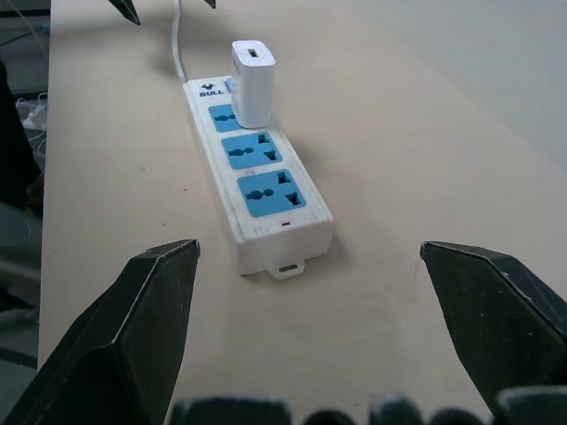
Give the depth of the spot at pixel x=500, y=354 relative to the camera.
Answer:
7.0 centimetres
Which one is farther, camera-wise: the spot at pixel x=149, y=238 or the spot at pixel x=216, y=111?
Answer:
the spot at pixel x=216, y=111
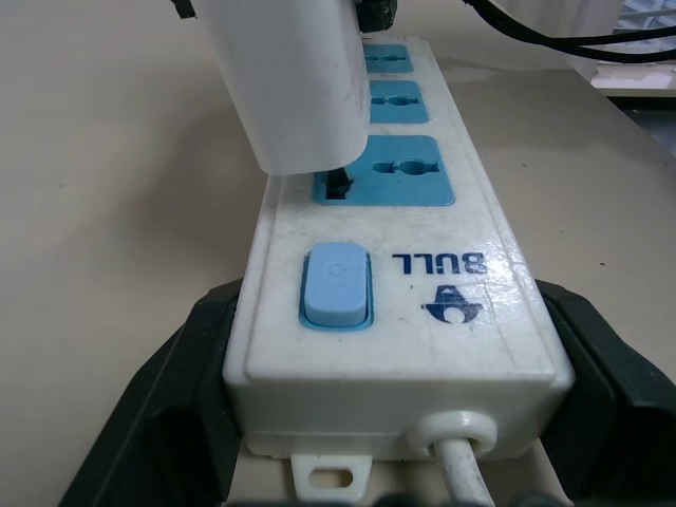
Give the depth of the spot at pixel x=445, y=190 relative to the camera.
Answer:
9.7 centimetres
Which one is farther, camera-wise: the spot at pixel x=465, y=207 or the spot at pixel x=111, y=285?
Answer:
the spot at pixel x=111, y=285
